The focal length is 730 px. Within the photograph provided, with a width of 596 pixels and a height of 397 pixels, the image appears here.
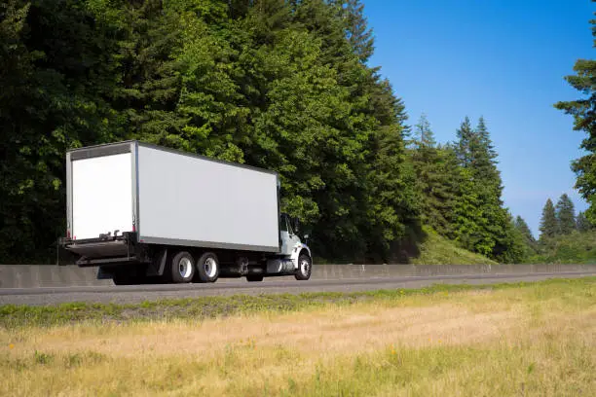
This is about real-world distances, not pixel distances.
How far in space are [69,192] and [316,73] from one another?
105 ft

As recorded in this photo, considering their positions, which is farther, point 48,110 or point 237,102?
point 237,102

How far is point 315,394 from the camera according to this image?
6.48m

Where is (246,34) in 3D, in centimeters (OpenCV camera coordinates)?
(-303, -974, 4319)

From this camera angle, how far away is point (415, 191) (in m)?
72.7

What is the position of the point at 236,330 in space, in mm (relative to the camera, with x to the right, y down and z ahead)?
(-981, 2094, 11547)

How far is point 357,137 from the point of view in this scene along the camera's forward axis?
5328cm

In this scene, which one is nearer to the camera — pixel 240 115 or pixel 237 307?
pixel 237 307

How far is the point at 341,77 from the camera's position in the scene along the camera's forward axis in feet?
194

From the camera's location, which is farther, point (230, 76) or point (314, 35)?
point (314, 35)

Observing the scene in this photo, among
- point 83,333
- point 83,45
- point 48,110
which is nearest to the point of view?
point 83,333

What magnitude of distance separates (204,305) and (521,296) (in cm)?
919

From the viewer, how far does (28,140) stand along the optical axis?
28000mm

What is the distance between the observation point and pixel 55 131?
27797 millimetres

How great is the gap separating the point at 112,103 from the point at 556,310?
2633 cm

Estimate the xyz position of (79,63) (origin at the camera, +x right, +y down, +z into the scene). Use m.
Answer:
(-9.93, -6.12, 33.03)

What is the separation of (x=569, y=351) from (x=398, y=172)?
56002 millimetres

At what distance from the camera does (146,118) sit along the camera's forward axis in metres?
35.3

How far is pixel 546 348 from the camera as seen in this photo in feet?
29.0

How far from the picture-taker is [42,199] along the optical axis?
27.6 m

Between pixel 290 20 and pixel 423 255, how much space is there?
1189 inches

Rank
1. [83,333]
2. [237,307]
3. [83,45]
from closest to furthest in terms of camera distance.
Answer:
1. [83,333]
2. [237,307]
3. [83,45]

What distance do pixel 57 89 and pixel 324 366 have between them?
79.1ft
